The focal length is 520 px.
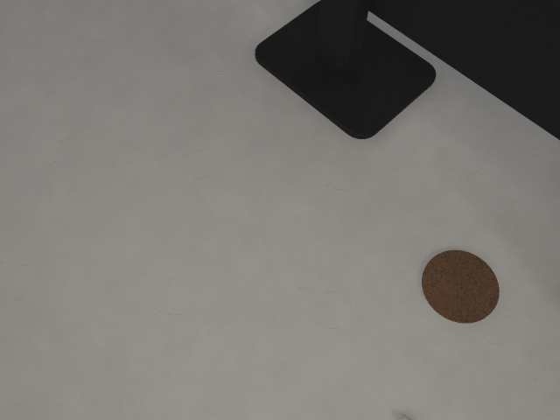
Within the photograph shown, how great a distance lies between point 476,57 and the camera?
0.556 metres

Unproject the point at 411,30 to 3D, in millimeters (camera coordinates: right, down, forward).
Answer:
(151, -206, 600)

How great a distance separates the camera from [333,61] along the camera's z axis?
0.705 meters

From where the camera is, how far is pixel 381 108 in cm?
70.1

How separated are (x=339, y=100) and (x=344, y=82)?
29 mm

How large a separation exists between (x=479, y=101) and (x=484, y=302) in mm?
290

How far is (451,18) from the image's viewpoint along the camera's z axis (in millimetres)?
548

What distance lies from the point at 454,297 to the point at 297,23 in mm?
450

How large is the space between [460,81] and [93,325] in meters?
0.574

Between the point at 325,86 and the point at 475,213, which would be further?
the point at 325,86

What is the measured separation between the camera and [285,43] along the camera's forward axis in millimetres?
754

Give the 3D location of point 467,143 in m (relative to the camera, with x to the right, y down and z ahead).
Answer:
(0.246, -0.087, 0.686)

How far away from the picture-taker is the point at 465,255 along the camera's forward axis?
610 mm

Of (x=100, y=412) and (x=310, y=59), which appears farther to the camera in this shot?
(x=310, y=59)

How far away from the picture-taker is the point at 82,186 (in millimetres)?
656

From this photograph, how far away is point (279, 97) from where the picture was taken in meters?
0.721

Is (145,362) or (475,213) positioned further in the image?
(475,213)

